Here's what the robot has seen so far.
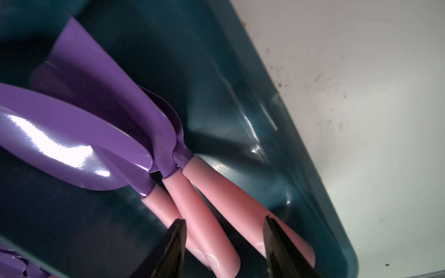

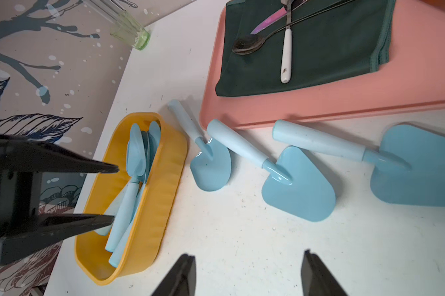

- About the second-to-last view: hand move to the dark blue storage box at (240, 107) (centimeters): right 1, up 5, forward 5
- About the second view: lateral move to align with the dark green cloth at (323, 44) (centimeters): right 10
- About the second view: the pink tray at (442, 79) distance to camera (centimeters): 22
